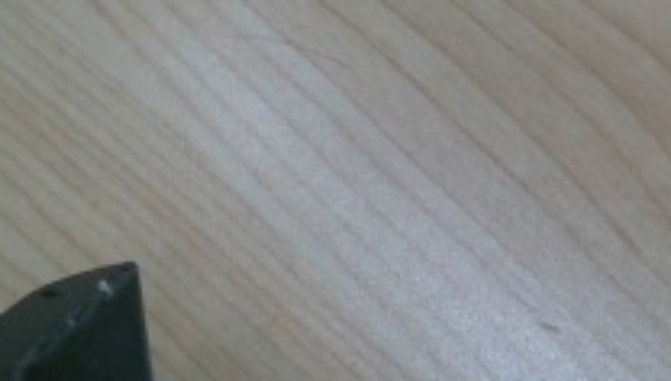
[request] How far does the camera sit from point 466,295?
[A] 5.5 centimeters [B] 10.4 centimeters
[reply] B
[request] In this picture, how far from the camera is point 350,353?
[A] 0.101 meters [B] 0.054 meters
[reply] A
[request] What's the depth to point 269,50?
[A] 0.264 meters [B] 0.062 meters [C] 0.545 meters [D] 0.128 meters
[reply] D
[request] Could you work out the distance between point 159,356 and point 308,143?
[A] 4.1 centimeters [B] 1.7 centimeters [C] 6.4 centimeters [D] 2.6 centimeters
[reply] A
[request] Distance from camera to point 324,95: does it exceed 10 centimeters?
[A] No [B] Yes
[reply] B
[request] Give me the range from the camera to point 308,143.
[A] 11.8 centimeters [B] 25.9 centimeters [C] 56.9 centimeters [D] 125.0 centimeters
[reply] A
